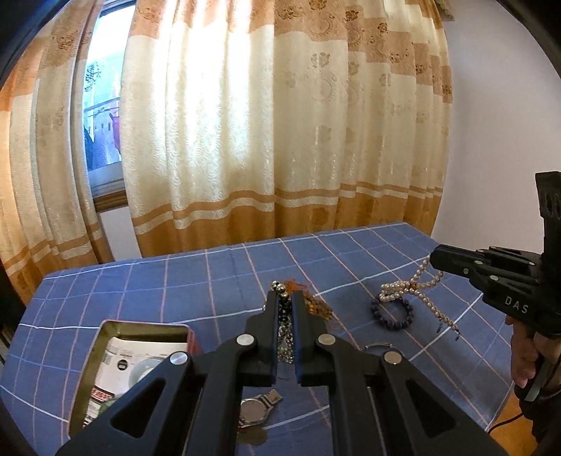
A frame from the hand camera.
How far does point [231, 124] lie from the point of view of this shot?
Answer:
664 millimetres
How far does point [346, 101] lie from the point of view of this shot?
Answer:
720 millimetres
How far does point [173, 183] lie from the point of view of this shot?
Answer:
614 millimetres
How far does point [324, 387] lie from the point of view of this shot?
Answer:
214 millimetres
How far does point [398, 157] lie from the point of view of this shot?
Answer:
1012 millimetres
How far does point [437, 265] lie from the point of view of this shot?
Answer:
157 millimetres
